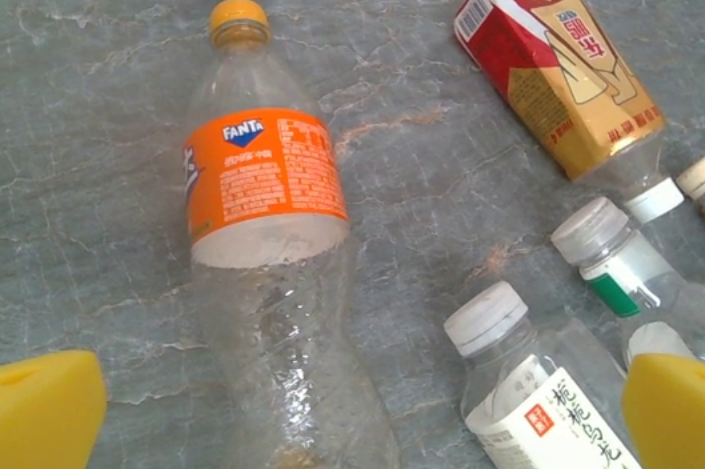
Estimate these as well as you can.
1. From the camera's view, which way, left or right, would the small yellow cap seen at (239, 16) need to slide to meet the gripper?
right
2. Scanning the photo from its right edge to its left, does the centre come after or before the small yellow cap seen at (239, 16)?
before
